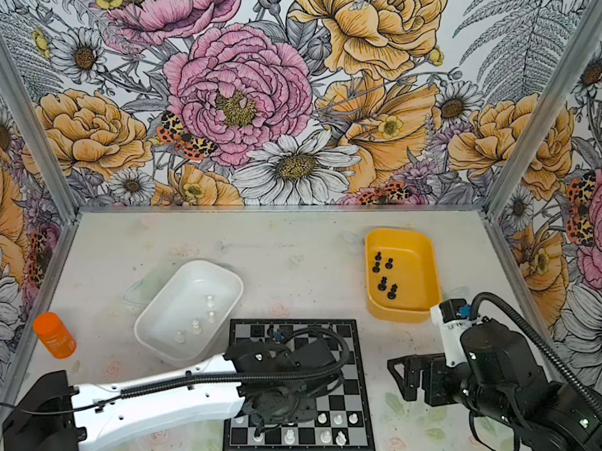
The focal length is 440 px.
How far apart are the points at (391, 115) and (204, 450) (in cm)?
84.9
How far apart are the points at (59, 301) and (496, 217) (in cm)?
120.4
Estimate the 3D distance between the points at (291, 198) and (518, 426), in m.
0.88
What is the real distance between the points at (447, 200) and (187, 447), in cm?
96.2
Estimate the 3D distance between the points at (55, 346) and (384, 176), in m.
0.91
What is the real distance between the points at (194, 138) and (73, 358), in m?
0.59
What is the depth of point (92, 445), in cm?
42.4
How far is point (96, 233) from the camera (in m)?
1.21
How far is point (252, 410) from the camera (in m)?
0.54
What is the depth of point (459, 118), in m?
1.08
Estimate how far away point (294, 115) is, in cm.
107.0
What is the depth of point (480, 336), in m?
0.53
